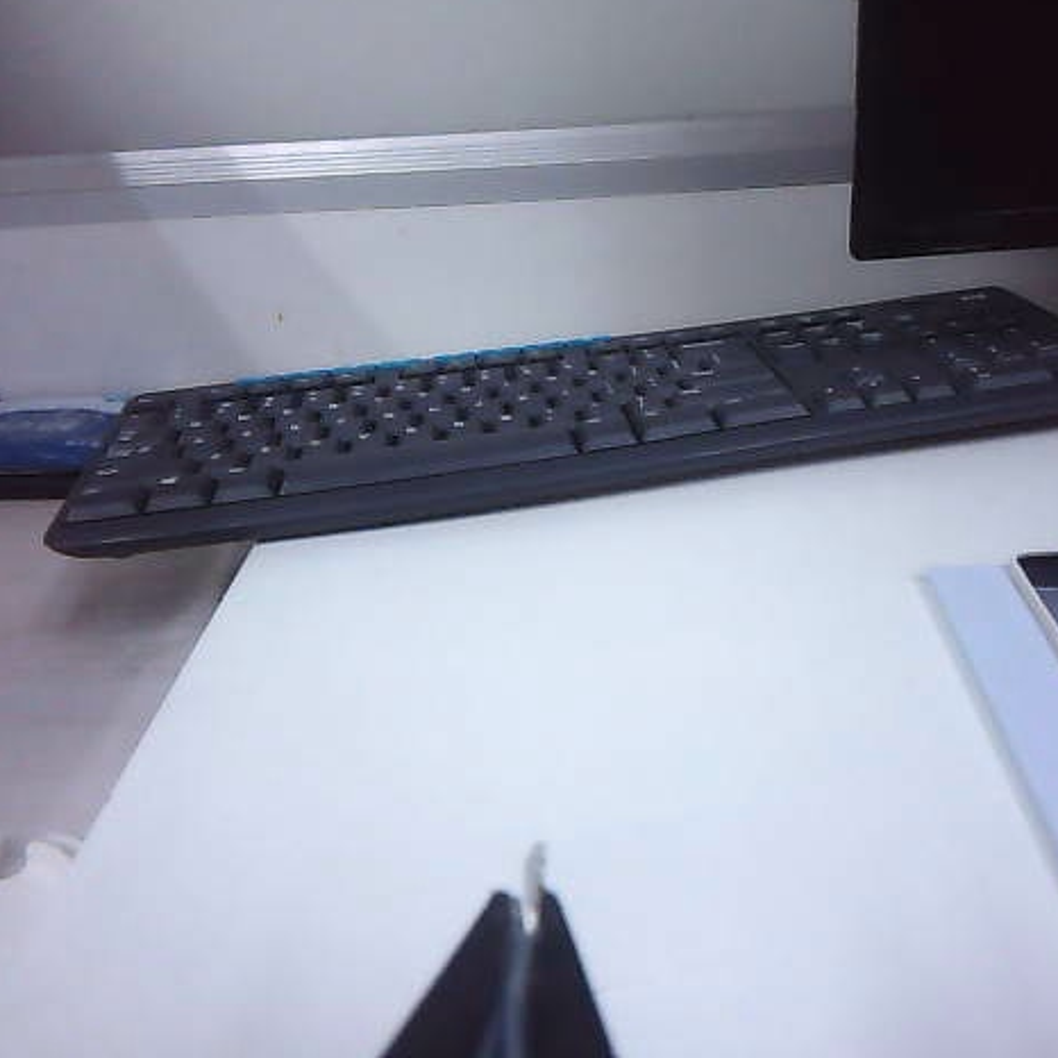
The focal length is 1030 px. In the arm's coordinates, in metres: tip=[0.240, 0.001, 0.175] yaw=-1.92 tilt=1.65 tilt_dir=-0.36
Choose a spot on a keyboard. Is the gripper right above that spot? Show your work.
Keyboard: pixel (611, 412)
Where the gripper would land: below the image
Error right in the image ≈ -0.002 m
Error up in the image ≈ 0.318 m
Image right, in the arm's axes = (cos(yaw), sin(yaw)) = (cos(-1.92), sin(-1.92)) = (-0.342, -0.940)
Image up, in the arm's axes = (-sin(yaw), cos(yaw)) = (0.940, -0.342)
Move = error right · image right + error up · image up = -0.002 · (-0.342, -0.940) + 0.318 · (0.940, -0.342) = (0.300, -0.107) m
Goal = tip + move = (0.240, 0.001) + (0.300, -0.107) = (0.540, -0.106) m
Distance to move = √(0.300² + (-0.107)²) = 0.319 m
Lined up (within 0.02 m)? 0.319 ≥ 0.02, so no
